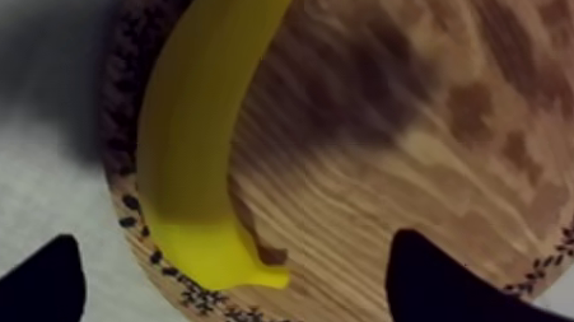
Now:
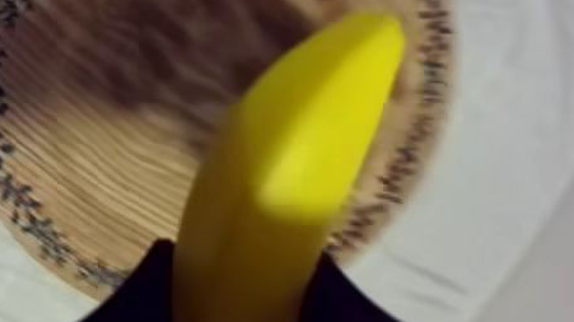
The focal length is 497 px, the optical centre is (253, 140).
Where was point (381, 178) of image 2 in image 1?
[564, 229]
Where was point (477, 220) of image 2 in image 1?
out of view
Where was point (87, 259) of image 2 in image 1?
[237, 307]
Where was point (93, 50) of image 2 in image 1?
[291, 51]
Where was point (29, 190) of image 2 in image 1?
hidden
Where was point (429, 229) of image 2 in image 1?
out of view
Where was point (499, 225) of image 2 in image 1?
out of view
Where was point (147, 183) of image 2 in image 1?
[327, 223]
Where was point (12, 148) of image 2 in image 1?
hidden
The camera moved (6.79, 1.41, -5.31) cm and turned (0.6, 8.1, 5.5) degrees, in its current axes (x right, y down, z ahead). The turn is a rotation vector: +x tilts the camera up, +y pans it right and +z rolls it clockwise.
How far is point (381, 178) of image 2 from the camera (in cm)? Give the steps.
Same point in image 1: (564, 229)
Lens distortion: too large to triangulate
Depth by eye ≈ 33.1 cm
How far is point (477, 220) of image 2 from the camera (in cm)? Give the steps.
Same point in image 1: out of view, so can't triangulate
Depth by eye ≈ 39.6 cm
